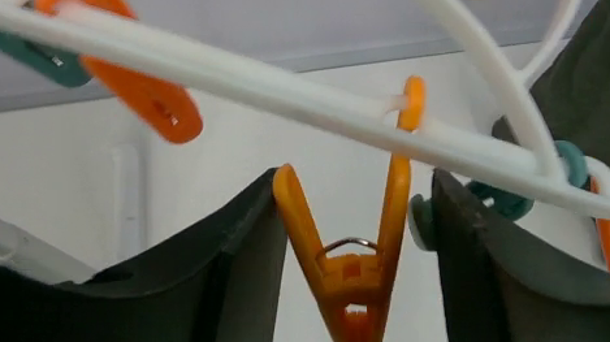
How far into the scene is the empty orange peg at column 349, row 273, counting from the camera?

13 centimeters

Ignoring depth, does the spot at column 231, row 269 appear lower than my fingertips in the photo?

yes

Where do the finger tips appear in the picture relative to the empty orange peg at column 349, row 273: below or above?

above

